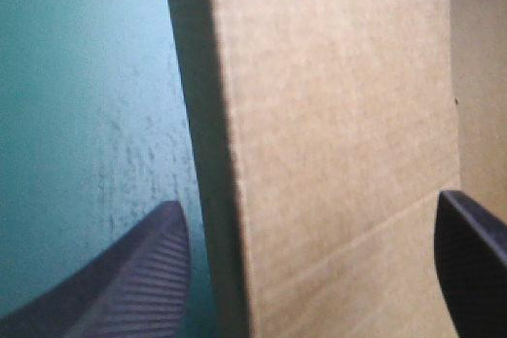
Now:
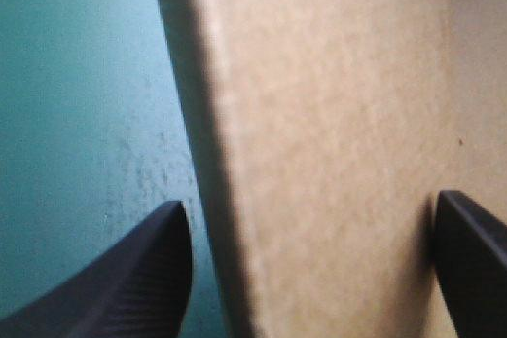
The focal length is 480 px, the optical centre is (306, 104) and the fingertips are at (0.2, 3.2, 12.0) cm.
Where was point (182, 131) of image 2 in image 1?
[167, 115]
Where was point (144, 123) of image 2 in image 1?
[133, 107]
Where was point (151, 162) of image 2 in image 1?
[139, 142]
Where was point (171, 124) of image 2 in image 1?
[157, 108]
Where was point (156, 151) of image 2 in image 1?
[144, 132]
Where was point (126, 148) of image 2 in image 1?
[117, 129]
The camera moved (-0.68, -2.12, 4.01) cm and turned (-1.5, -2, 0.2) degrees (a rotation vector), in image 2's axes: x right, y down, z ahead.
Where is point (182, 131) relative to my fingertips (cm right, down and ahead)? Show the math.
In image 1: (167, 115)
Lens distortion: small
Without the rotation = (167, 115) rotated by (1.5, 2, -0.2) degrees = (185, 103)
Shift in y = 103 - 131 = -28 px
Pixels from centre = 103 - 104 = -1 px
Depth = (focal length * move down - pixels from centre * move ahead) / shift = (480 * (-2.12) - (-1) * 4.01) / (-28) = (-1017.6 - (-4.01)) / (-28) = -1013.59 / (-28) = 36.2 cm
Right of the camera = (x - centre x) * depth / focal length = (182 - 306) * 36.2 / 480 = -9.4 cm
Down from the camera = (y - centre y) * depth / focal length = (131 - 104) * 36.2 / 480 = 2.0 cm
Offset = (right, down, depth) - fingertips = (-9.4, 2.0, 36.2) - (0.2, 3.2, 12.0) = (-9.6, -1.2, 24.2) cm
Between the fingers? no
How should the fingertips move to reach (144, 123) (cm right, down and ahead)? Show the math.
In image 1: (133, 107)
Lens distortion: small
Without the rotation = (133, 107) rotated by (1.5, 2, -0.2) degrees = (152, 95)
Shift in y = 95 - 123 = -28 px
Pixels from centre = 95 - 104 = -9 px
Depth = (focal length * move down - pixels from centre * move ahead) / shift = (480 * (-2.12) - (-9) * 4.01) / (-28) = (-1017.6 - (-36.09)) / (-28) = -981.51 / (-28) = 35.1 cm
Right of the camera = (x - centre x) * depth / focal length = (144 - 306) * 35.1 / 480 = -11.8 cm
Down from the camera = (y - centre y) * depth / focal length = (123 - 104) * 35.1 / 480 = 1.4 cm
Offset = (right, down, depth) - fingertips = (-11.8, 1.4, 35.1) - (0.2, 3.2, 12.0) = (-12.0, -1.8, 23.1) cm
Between the fingers? no
